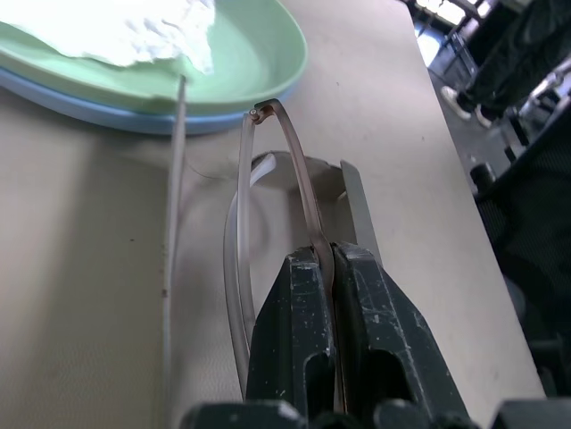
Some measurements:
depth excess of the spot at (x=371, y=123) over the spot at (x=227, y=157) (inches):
2.6
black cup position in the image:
not in frame
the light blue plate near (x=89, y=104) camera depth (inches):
5.4
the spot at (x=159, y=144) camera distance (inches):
6.4
